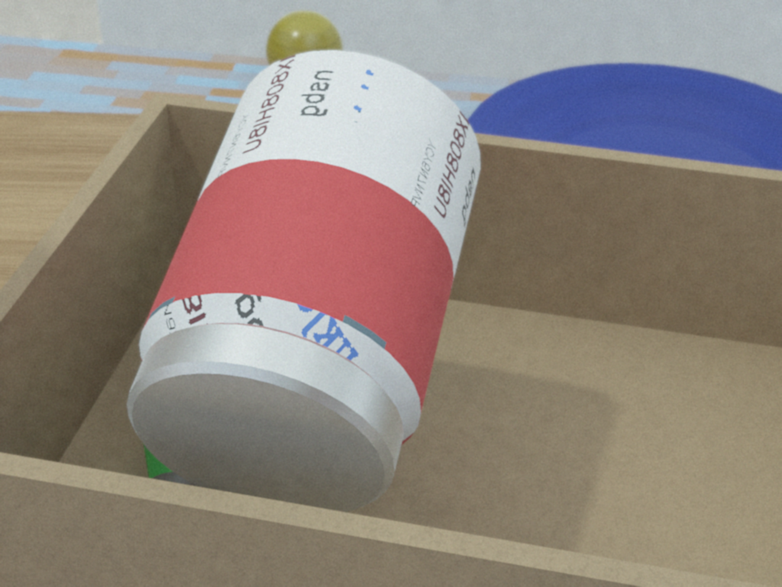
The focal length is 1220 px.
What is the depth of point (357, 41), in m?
0.92
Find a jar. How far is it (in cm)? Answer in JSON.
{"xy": [310, 285], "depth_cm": 29.4}
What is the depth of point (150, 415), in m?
0.31
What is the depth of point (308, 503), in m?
0.33
